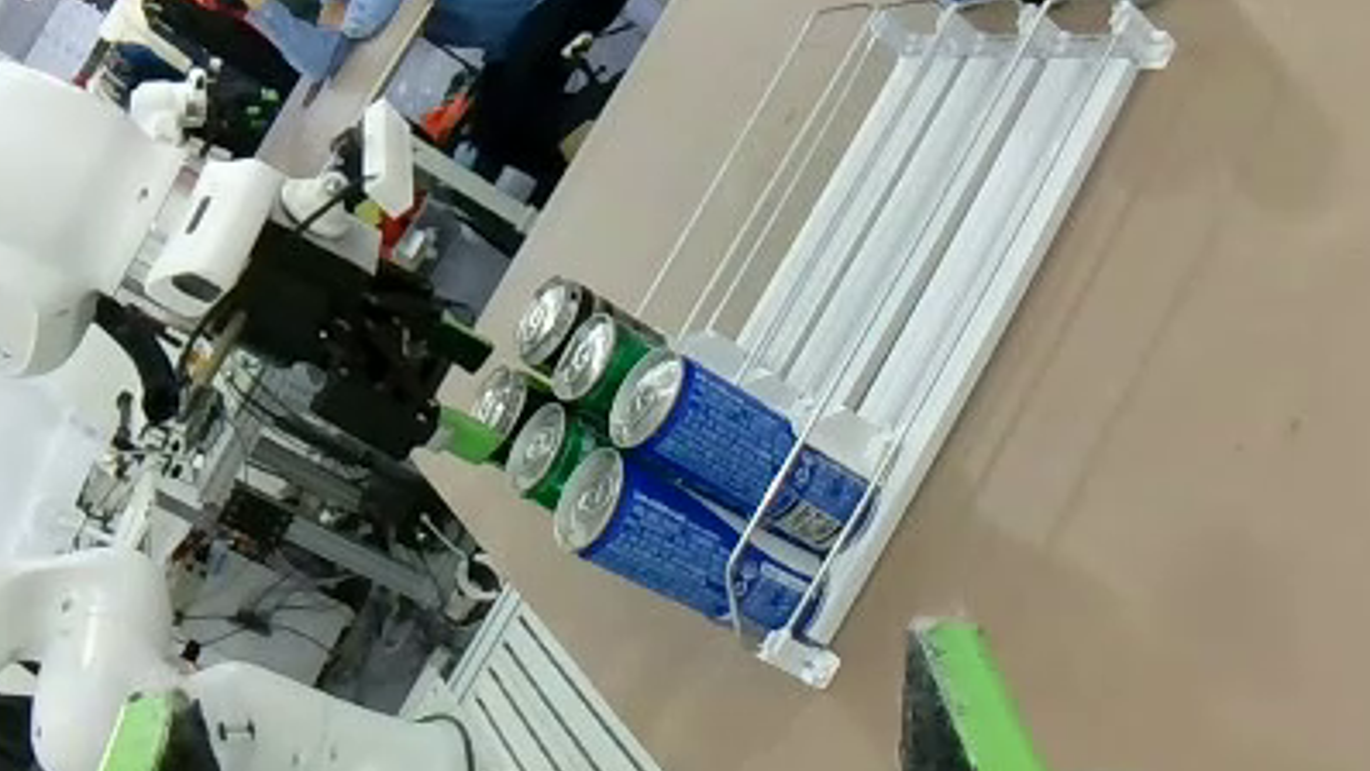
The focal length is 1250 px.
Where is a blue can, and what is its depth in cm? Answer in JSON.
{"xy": [728, 442], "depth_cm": 57.2}
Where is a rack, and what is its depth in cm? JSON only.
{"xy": [872, 277], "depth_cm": 72.1}
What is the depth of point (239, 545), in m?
3.01
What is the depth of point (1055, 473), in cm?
54.2
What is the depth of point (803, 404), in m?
0.70
